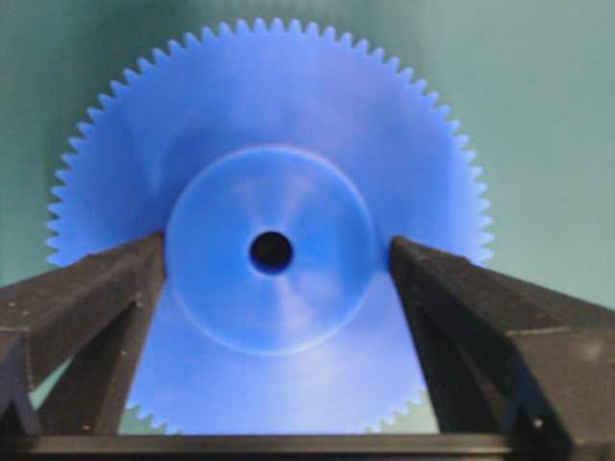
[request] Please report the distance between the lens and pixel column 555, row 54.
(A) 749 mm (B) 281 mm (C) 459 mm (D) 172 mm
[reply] D
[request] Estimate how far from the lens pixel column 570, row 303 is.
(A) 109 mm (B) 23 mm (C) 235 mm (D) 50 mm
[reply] A
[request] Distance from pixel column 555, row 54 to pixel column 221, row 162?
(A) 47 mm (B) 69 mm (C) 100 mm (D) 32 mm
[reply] C
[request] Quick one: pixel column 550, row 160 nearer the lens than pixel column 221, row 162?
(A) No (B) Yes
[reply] A
